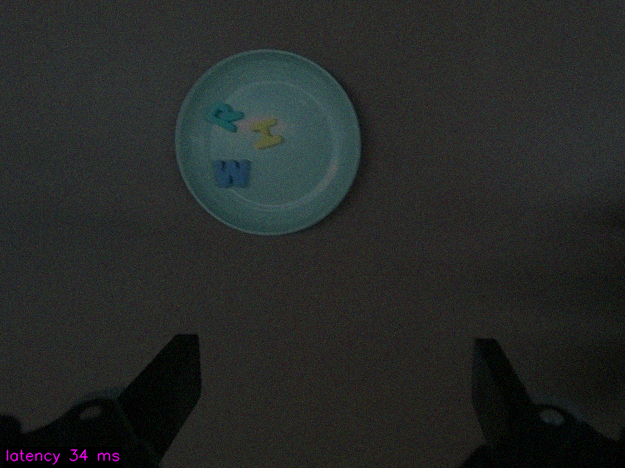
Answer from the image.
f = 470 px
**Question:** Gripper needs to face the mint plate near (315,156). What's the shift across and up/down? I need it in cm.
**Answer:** left 4.7, then up 6.4

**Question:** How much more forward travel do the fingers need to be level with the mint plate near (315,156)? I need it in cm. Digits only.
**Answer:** 36.1

